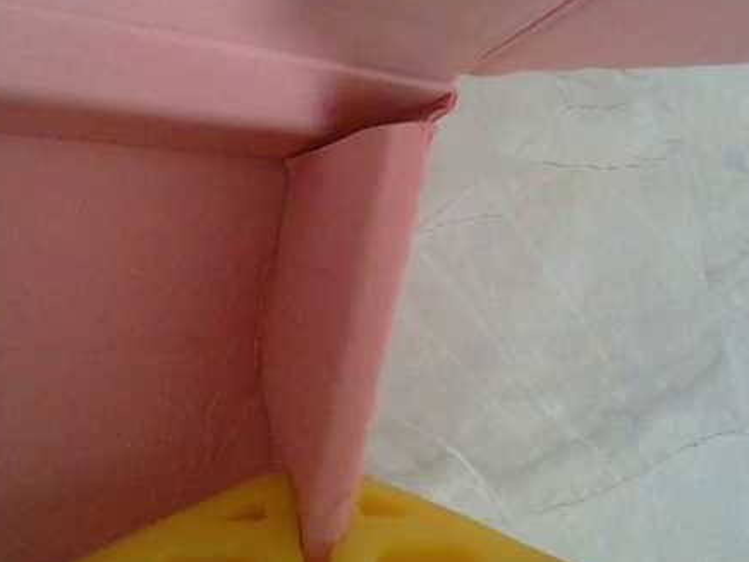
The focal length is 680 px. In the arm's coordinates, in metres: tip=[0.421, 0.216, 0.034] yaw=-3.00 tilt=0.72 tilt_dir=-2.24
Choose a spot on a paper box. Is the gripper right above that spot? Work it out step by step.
Paper box: pixel (55, 318)
Going straight down, the gripper lands at: (258, 481)
Gap right in the image ≈ -0.031 m
Gap up in the image ≈ 0.028 m
Image right, in the arm's axes = (cos(yaw), sin(yaw)) = (cos(-3.00), sin(-3.00)) = (-0.990, -0.141)
Image up, in the arm's axes = (-sin(yaw), cos(yaw)) = (0.141, -0.990)
Move = gap right × image right + gap up × image up = -0.031 × (-0.990, -0.141) + 0.028 × (0.141, -0.990) = (0.035, -0.023) m
Goal = tip + move = (0.421, 0.216) + (0.035, -0.023) = (0.456, 0.193) m
Distance to move = √(0.035² + (-0.023)²) = 0.042 m
Lined up (within 0.02 m)? 0.042 ≥ 0.02, so no
